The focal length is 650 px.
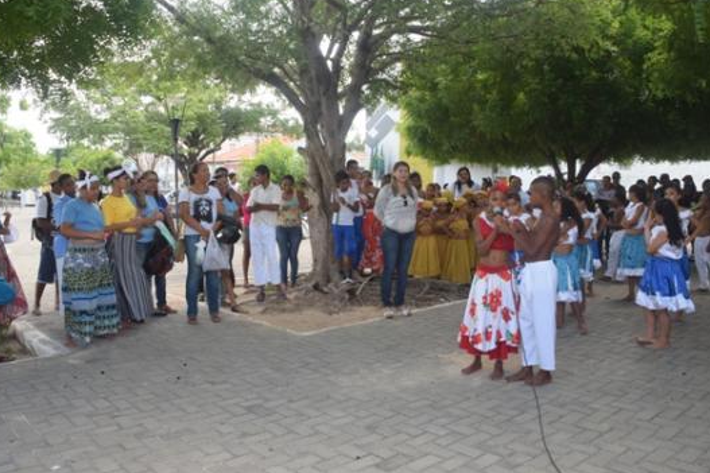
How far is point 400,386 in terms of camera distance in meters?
5.58

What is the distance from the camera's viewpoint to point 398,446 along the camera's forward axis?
431cm

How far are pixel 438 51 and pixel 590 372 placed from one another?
5720 millimetres

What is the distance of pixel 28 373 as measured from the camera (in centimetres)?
598

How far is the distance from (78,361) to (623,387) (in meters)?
5.01

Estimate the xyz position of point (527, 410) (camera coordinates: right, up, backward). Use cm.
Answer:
(132, -133, -497)

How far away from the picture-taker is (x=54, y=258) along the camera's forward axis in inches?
346

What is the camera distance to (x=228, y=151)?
213ft

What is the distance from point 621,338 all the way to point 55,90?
681 cm

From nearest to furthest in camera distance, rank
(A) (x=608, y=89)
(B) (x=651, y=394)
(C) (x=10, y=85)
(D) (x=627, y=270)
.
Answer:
(B) (x=651, y=394), (C) (x=10, y=85), (D) (x=627, y=270), (A) (x=608, y=89)

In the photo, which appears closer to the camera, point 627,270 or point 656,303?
point 656,303

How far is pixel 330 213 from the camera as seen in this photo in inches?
392

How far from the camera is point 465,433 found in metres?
4.53

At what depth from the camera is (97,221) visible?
7.02 m

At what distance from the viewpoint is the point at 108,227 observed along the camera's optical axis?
7329mm

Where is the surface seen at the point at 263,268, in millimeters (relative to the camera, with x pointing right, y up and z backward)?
(-1325, -468, -9472)

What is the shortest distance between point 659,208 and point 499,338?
261 centimetres

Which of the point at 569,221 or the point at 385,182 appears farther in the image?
the point at 385,182

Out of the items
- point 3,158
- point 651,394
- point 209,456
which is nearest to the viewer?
point 209,456

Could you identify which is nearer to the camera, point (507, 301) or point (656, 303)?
point (507, 301)

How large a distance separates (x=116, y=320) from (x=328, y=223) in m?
3.62

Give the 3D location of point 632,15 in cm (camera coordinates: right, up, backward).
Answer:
(599, 477, -1389)

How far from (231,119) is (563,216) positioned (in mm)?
29819
